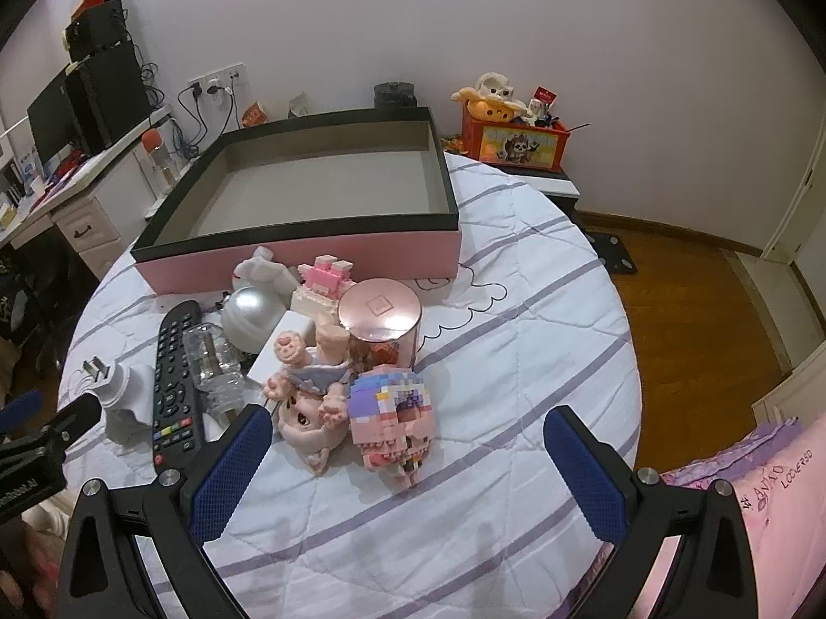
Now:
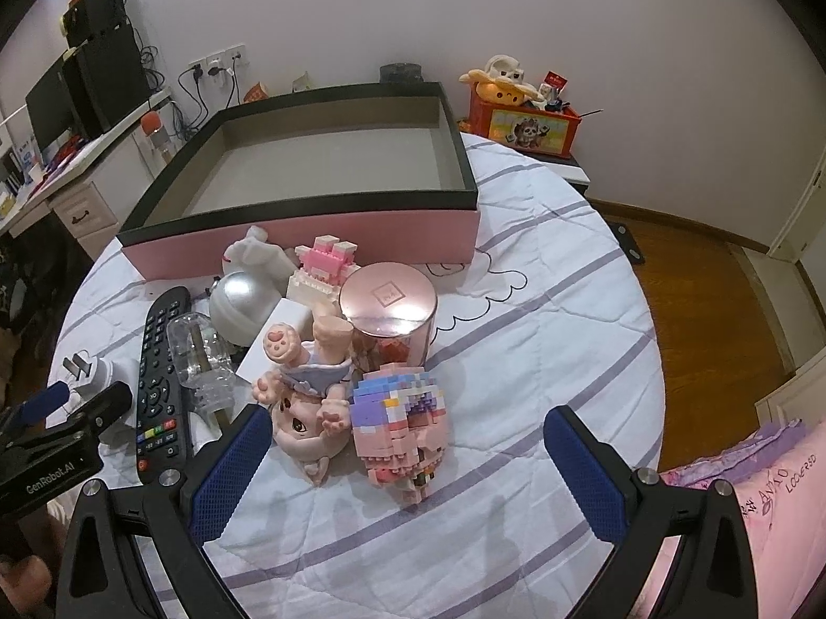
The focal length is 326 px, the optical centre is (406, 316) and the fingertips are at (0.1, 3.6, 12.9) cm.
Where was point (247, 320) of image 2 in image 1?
[257, 329]
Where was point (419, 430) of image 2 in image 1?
[408, 422]
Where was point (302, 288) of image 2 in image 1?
[304, 302]
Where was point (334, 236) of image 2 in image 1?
[332, 255]
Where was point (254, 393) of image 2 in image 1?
[265, 392]
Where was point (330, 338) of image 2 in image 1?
[330, 342]
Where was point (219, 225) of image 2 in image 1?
[227, 245]
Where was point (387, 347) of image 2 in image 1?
[379, 351]
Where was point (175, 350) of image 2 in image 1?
[190, 357]
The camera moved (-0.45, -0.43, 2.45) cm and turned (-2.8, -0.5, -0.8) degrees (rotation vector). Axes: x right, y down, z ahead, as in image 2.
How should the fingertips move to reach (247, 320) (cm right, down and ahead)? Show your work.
In image 1: (257, 329)
Lens distortion: too large to triangulate
Depth by eye ≈ 15.8 cm
Right of the camera ≈ -8.4 cm
Down from the camera ≈ 0.2 cm
From the fingertips = (right, down, depth) - fingertips = (-8.4, 0.2, 15.8) - (0.1, 3.6, 12.9) = (-8.5, -3.4, 2.9) cm
Would the fingertips close on that exact spot? no
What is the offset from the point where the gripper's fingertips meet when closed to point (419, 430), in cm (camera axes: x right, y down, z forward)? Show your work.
In image 1: (408, 422)
Lens distortion: too large to triangulate
Depth by eye ≈ 13.2 cm
Right of the camera ≈ 0.6 cm
Down from the camera ≈ 4.9 cm
From the fingertips = (right, down, depth) - fingertips = (0.6, 4.9, 13.2) - (0.1, 3.6, 12.9) = (0.5, 1.3, 0.3) cm
Would the fingertips close on that exact spot? maybe
